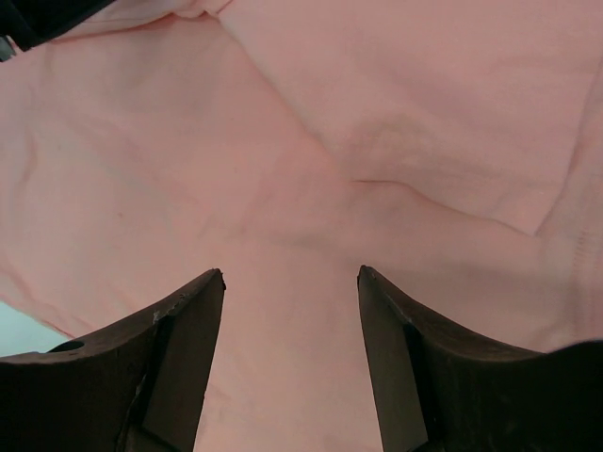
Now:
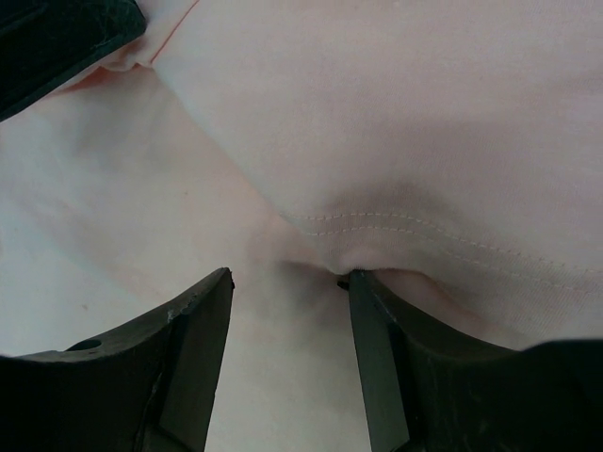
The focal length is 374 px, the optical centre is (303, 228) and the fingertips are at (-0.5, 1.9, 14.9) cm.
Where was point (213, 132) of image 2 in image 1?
[268, 70]
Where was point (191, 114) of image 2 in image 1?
[251, 55]
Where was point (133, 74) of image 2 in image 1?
[197, 21]
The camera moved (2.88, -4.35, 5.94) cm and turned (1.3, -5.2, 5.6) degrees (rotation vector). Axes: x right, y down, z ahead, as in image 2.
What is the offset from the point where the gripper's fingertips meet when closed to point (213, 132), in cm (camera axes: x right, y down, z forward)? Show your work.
Same point in image 1: (268, 70)
Lens distortion: small
With the camera's turn undone = (268, 70) rotated by (-1.3, 5.2, -5.6) degrees = (288, 83)
Disparity in x = 288 − 213 = 75 px
Pixels from centre = 288 − 303 = -15 px
Depth = (focal length × move right − pixels from centre × move ahead) ÷ disparity = (374 × 2.88 − (-15) × 5.94) ÷ 75 = (1077.12 − (-89.1)) ÷ 75 = 1166.22 ÷ 75 = 15.5 cm
Right of the camera = (x − centre x) × depth ÷ focal length = (213 − 303) × 15.5 ÷ 374 = -3.7 cm
Down from the camera = (y − centre y) × depth ÷ focal length = (132 − 228) × 15.5 ÷ 374 = -4.0 cm
Offset = (right, down, depth) − fingertips = (-3.7, -4.0, 15.5) − (-0.5, 1.9, 14.9) = (-3.2, -5.9, 0.6) cm
Between the fingers? no
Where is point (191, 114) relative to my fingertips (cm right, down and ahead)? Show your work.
Same point in image 1: (251, 55)
Lens distortion: small
With the camera's turn undone = (251, 55) rotated by (-1.3, 5.2, -5.6) degrees = (270, 71)
Disparity in x = 270 − 191 = 79 px
Pixels from centre = 270 − 303 = -33 px
Depth = (focal length × move right − pixels from centre × move ahead) ÷ disparity = (374 × 2.88 − (-33) × 5.94) ÷ 79 = (1077.12 − (-196.02)) ÷ 79 = 1273.14 ÷ 79 = 16.1 cm
Right of the camera = (x − centre x) × depth ÷ focal length = (191 − 303) × 16.1 ÷ 374 = -4.8 cm
Down from the camera = (y − centre y) × depth ÷ focal length = (114 − 228) × 16.1 ÷ 374 = -4.9 cm
Offset = (right, down, depth) − fingertips = (-4.8, -4.9, 16.1) − (-0.5, 1.9, 14.9) = (-4.3, -6.8, 1.2) cm
Between the fingers? no
